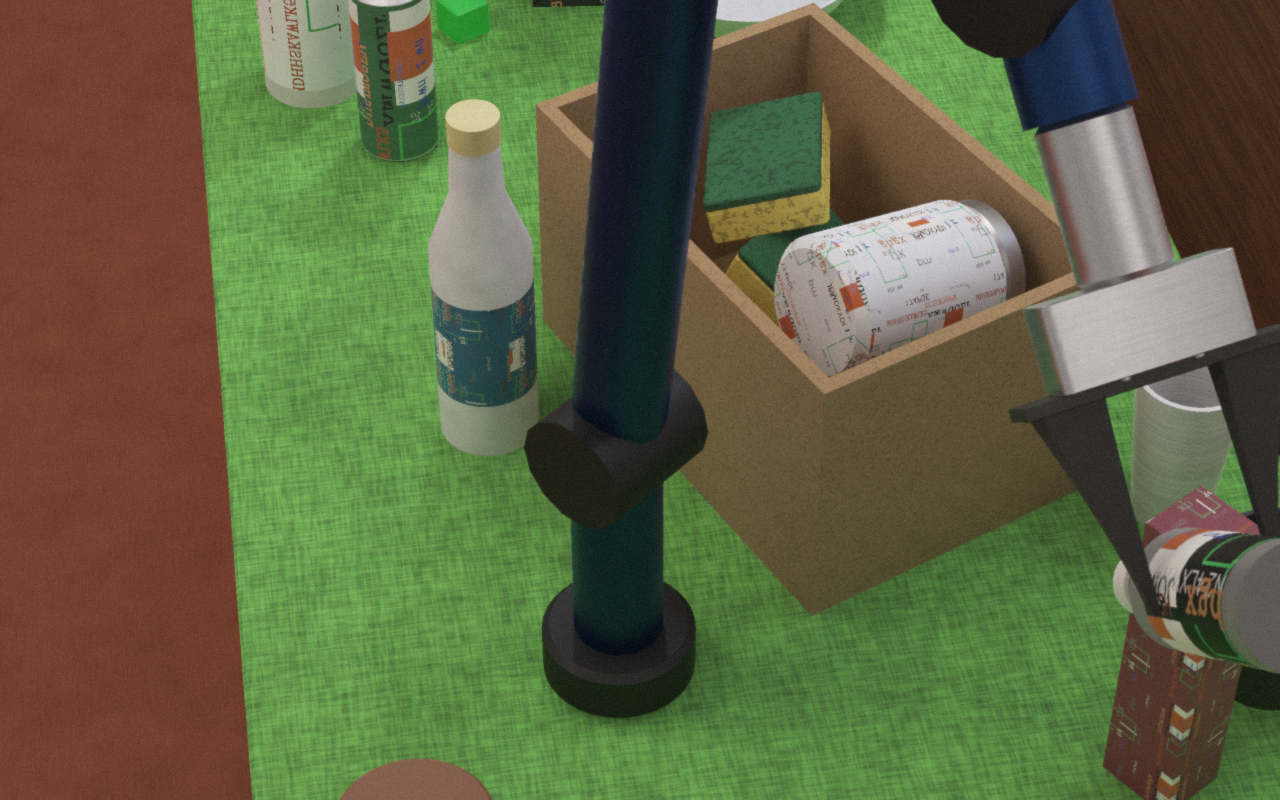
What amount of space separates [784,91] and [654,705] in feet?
1.426

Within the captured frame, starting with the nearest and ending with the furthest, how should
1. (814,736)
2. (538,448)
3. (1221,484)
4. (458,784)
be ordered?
(458,784) < (538,448) < (814,736) < (1221,484)

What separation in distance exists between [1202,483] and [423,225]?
0.550 m

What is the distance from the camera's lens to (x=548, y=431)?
1343 millimetres

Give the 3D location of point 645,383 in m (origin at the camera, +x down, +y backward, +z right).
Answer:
(-0.008, -1.307, 0.003)

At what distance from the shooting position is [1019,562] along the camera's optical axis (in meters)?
1.543

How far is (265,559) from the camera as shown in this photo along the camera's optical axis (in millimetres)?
1547

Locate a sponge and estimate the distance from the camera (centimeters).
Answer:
[768,168], 157.0 centimeters

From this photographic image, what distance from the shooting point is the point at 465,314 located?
5.037 ft

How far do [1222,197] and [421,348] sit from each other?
830mm

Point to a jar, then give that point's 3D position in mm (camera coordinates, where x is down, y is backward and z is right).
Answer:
(894,280), at (-65, -1465, 139)

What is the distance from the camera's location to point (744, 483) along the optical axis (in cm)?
152.5

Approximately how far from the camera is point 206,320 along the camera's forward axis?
294.8cm

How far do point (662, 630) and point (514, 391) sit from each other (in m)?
0.200

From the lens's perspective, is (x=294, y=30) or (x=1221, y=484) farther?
(x=294, y=30)

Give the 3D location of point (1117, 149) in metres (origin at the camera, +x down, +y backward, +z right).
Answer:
(-0.103, -1.096, 0.195)

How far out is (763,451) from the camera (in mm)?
1488

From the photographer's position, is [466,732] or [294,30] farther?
[294,30]

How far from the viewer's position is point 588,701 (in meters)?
1.448
